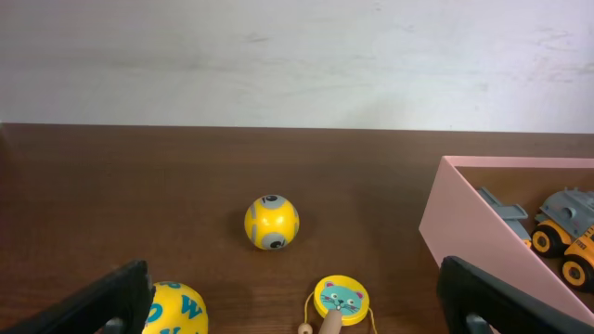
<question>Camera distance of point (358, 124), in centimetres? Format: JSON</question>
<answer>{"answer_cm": 62.7}</answer>
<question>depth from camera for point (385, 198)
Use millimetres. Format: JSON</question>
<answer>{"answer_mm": 421}</answer>
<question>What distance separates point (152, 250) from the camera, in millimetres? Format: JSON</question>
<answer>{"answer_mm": 324}</answer>
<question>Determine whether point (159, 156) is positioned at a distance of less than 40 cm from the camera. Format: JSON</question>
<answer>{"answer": false}</answer>
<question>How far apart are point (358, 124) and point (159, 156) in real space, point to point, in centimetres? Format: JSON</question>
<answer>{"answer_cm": 38.6}</answer>
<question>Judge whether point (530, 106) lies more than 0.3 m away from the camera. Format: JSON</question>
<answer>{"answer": true}</answer>
